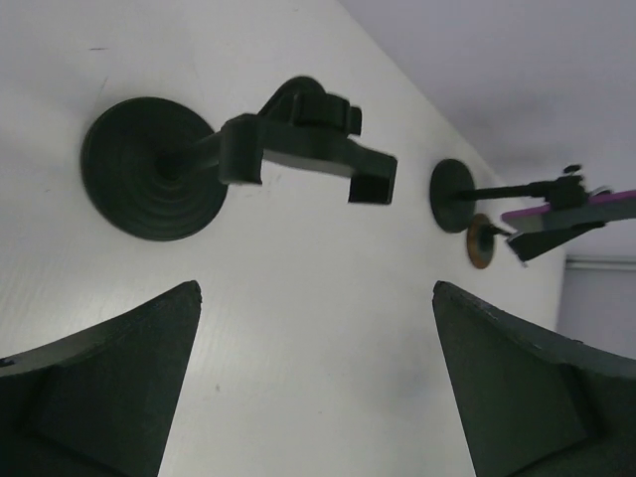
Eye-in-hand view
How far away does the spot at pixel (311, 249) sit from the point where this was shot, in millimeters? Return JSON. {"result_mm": 417}
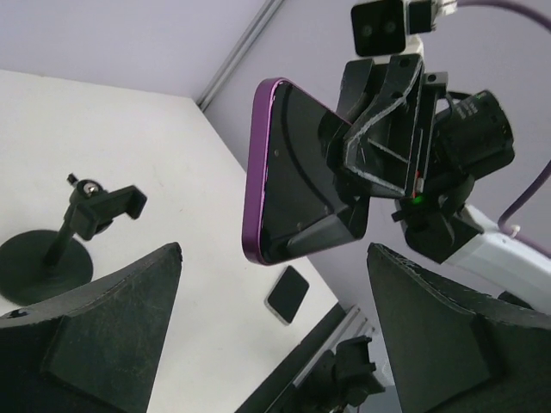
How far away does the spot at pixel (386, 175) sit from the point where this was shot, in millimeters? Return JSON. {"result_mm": 227}
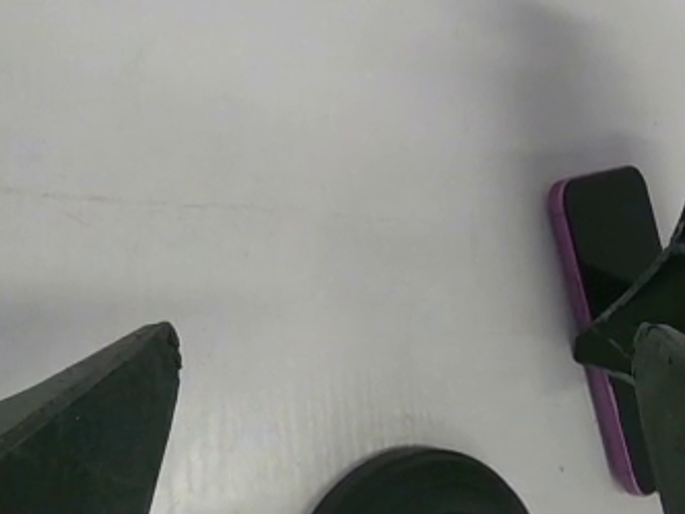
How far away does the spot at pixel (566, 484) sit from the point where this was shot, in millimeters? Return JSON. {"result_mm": 334}
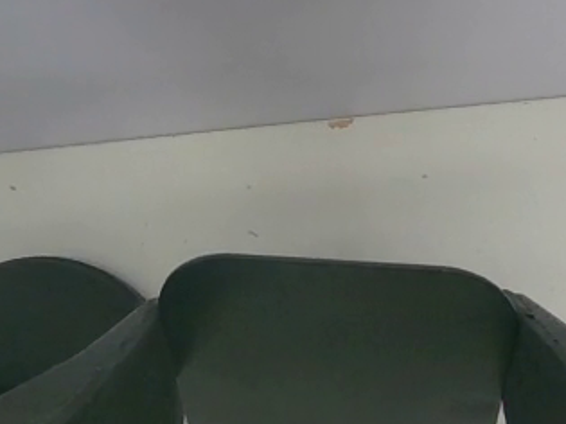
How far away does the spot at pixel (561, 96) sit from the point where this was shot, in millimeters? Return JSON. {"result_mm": 271}
